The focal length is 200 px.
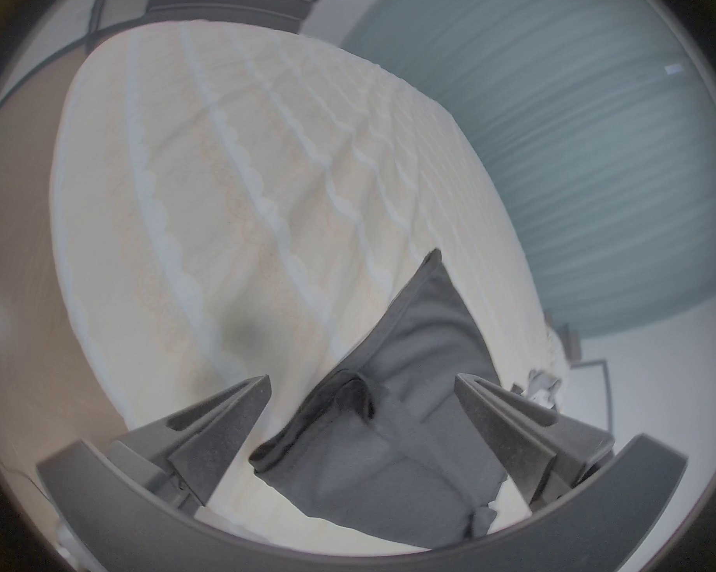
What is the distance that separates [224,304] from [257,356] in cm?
3.9

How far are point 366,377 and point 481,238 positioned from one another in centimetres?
47.0

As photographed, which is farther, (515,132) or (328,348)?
(515,132)

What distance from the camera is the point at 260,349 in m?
0.12

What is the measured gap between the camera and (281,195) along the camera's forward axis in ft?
0.50

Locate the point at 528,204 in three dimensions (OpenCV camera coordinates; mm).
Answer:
(1215, -575, 1106)

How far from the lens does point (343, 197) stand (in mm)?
193

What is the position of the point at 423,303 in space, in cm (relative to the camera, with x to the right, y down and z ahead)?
(7.6, 2.1, 22.7)

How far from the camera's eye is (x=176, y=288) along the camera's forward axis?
0.10 m

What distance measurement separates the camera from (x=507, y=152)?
102.7 centimetres

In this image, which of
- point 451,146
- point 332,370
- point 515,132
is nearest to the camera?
point 332,370

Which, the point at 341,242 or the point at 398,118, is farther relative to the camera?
the point at 398,118

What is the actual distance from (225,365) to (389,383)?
0.443 ft

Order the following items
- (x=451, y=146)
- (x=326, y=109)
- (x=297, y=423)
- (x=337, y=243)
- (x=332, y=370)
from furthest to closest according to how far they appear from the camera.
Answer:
(x=451, y=146)
(x=326, y=109)
(x=337, y=243)
(x=332, y=370)
(x=297, y=423)

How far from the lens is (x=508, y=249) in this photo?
26.68 inches

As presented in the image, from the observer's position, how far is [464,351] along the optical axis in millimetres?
262

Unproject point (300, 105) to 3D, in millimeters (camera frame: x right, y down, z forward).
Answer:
(-71, -222, 191)

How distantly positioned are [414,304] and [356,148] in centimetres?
20.7

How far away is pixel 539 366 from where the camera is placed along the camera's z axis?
0.69m

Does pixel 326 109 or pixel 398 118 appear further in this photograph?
pixel 398 118

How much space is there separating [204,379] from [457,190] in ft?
1.81

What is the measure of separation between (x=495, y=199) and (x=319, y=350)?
106.9 centimetres

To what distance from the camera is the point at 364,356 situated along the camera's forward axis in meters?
0.17
